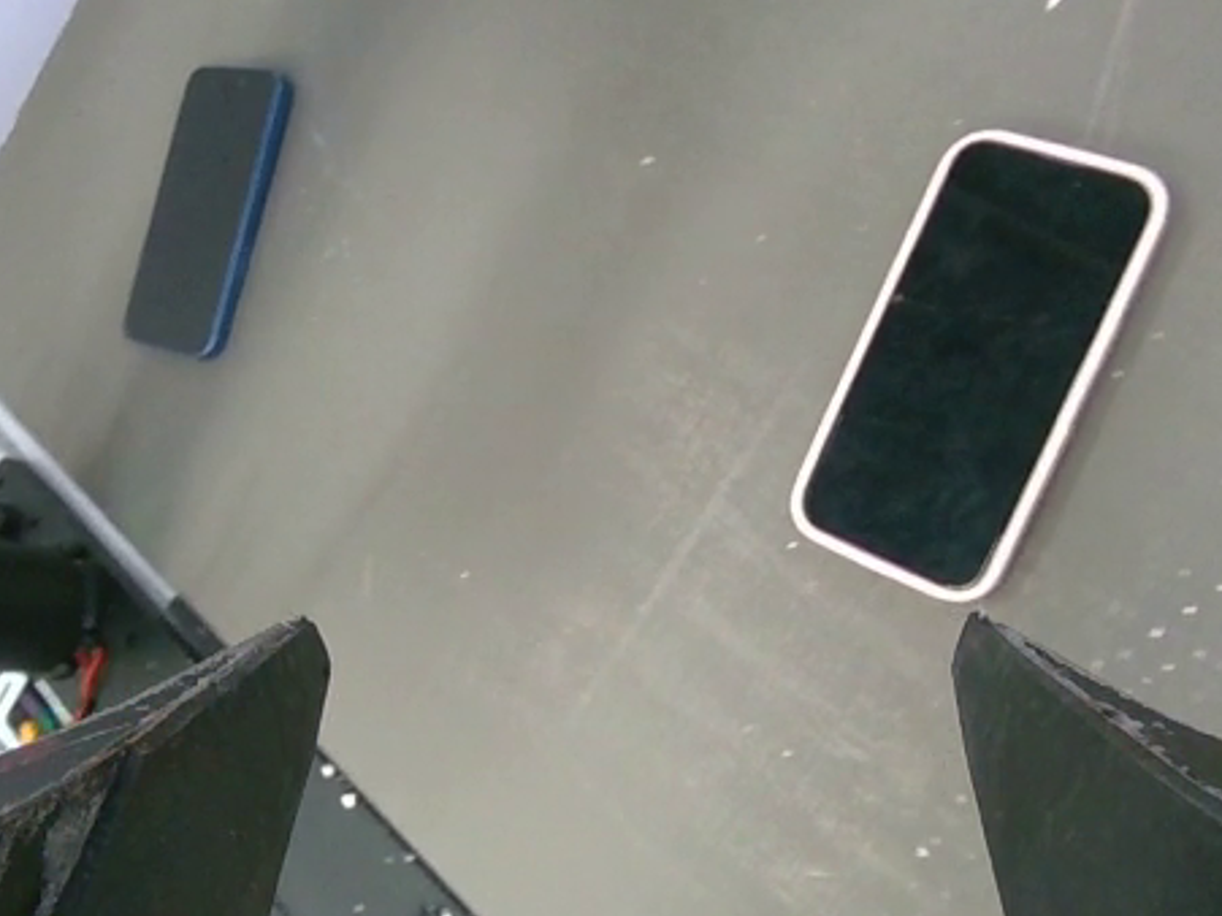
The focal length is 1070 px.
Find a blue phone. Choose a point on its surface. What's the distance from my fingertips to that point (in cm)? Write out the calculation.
Where the fingertips would meet: at (639, 643), depth ≈ 14.9 cm
Blue phone: at (193, 261), depth ≈ 52.6 cm
Forward = object depth − fingertip depth = 52.6 − 14.9 = 37.7 cm
Right of the fingertips ≈ -23.2 cm
Down from the fingertips ≈ -13.9 cm
Total distance = √(forward² + right² + down²) = √(37.7² + (-23.2)² + (-13.9)²) = 46.4 cm
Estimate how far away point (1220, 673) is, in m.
0.318
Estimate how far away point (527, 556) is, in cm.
42.8
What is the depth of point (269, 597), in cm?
48.3
